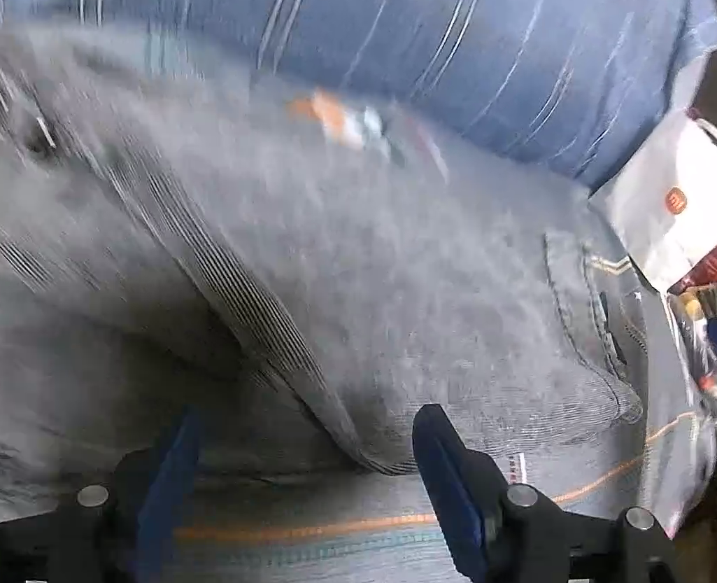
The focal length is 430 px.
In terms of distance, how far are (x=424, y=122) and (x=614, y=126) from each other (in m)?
0.31

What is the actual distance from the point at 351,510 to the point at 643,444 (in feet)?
1.01

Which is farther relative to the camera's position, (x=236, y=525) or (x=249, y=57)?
(x=249, y=57)

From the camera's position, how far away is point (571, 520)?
0.07 m

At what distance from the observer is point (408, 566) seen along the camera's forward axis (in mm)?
160

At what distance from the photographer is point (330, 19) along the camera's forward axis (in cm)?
30.1

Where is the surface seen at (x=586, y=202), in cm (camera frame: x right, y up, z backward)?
(31.0, 11.9, -51.2)

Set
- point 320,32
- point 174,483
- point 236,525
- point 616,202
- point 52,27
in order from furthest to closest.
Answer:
point 616,202, point 320,32, point 52,27, point 236,525, point 174,483

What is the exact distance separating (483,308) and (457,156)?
0.557ft

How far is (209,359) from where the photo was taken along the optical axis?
0.493ft

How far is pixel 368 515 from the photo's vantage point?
16.1 centimetres

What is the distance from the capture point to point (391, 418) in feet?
0.61

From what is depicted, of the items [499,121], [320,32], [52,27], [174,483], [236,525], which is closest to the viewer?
[174,483]

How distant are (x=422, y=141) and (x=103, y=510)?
1.111 feet

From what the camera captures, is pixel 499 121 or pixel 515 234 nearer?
pixel 515 234

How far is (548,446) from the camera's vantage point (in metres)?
0.24

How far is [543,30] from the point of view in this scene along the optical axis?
0.35 m

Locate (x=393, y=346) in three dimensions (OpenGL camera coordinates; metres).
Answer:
(0.017, -0.027, -0.206)

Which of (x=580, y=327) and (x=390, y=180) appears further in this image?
(x=580, y=327)

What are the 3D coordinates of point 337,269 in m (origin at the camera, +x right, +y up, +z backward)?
(-0.010, 0.011, -0.211)

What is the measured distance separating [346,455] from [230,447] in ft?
0.16

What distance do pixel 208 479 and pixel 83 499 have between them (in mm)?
73

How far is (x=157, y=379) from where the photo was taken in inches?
5.36
